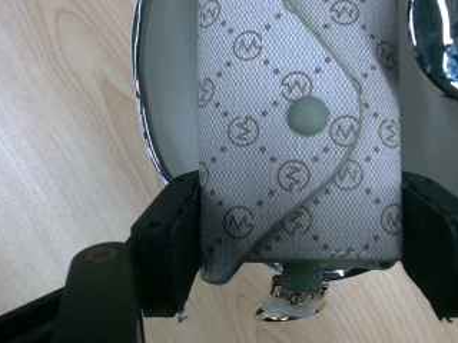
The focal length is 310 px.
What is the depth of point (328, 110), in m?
0.073
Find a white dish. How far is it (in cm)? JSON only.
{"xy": [149, 107], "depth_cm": 11.6}
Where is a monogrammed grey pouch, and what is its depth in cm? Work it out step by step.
Position in the image: (299, 135)
Opposite edges: (200, 141), (399, 136)
Apparent span = √((399 - 200)² + (141 - 136)²) = 199 px
True span ≈ 4.9 cm
Depth = focal length · true span / apparent span = 310 · 4.9 / 199 = 7.6 cm
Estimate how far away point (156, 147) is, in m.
0.117
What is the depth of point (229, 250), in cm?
7.7
